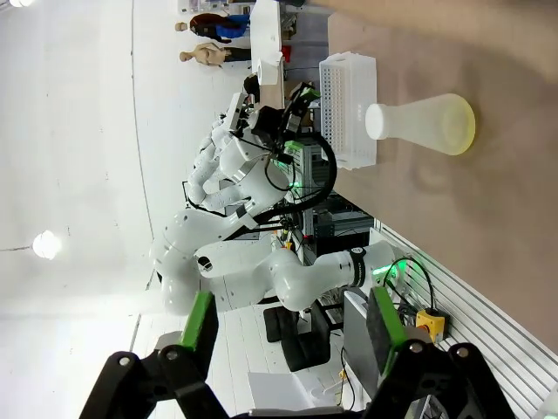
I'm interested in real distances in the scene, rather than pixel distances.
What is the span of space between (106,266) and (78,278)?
61.1 cm

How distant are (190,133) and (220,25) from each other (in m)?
1.84

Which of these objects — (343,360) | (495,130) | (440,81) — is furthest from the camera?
(343,360)

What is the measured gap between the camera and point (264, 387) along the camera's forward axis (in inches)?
49.27

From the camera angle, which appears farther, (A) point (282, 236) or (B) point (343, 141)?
(A) point (282, 236)

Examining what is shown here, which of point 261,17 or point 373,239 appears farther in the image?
point 261,17

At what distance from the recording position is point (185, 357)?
0.311 feet

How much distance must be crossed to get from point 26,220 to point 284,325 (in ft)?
16.76

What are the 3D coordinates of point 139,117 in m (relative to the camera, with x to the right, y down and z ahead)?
(-2.168, -1.480, 4.322)

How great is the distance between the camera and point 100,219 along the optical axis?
484.4cm

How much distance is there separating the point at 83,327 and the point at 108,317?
17.32 inches

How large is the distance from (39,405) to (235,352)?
262.8 cm

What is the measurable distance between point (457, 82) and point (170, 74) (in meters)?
4.58

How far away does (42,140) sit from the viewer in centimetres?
405.0

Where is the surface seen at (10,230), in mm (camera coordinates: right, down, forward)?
(-5185, 315, 4442)

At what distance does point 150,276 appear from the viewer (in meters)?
5.04

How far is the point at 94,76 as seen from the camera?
12.749 ft

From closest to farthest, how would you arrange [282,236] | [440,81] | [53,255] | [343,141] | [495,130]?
1. [495,130]
2. [440,81]
3. [343,141]
4. [282,236]
5. [53,255]

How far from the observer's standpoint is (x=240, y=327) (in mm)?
3760

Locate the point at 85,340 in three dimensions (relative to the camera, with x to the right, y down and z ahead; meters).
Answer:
(-2.743, 1.755, 3.565)

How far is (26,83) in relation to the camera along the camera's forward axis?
3590 mm

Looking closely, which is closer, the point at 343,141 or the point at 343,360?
the point at 343,141

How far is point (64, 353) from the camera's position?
10.724 ft
